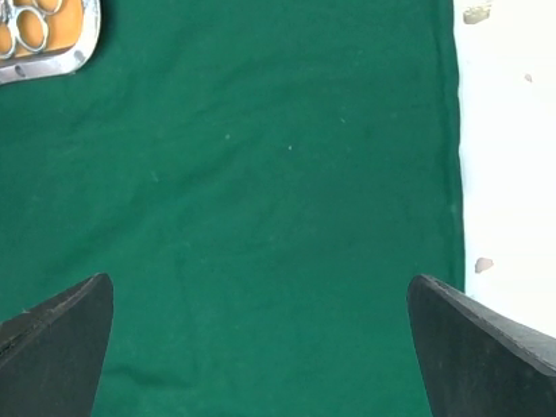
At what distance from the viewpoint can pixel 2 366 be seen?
3.31 inches

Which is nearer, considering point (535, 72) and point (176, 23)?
point (535, 72)

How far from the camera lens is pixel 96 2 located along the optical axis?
0.310 metres

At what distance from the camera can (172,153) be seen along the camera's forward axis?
0.331 m

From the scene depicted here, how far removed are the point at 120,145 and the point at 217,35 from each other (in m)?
0.098

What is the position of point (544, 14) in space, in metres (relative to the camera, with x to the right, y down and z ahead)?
(0.121, -0.088, 0.245)

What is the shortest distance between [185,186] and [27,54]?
135mm

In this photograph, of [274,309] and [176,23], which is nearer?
[176,23]

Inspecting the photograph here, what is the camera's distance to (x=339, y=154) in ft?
0.965

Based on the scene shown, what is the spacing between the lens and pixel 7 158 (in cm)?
38.1

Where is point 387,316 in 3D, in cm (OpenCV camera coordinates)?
(6.4, 6.4, 31.2)

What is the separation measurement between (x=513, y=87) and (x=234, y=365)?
0.242m

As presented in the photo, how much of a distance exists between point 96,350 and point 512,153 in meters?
0.219

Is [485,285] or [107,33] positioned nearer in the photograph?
[485,285]

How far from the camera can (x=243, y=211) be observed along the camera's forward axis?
1.067 ft

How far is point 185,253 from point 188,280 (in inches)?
0.77

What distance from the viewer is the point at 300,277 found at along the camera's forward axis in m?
0.324

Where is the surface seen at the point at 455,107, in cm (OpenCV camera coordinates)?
(8.8, -5.0, 26.7)

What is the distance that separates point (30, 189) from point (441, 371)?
0.344 m

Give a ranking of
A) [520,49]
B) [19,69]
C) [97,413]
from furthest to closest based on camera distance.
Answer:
[97,413], [19,69], [520,49]

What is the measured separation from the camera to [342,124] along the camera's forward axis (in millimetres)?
289

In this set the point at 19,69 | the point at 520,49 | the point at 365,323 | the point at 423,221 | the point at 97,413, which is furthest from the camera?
the point at 97,413

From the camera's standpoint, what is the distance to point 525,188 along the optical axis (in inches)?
10.56
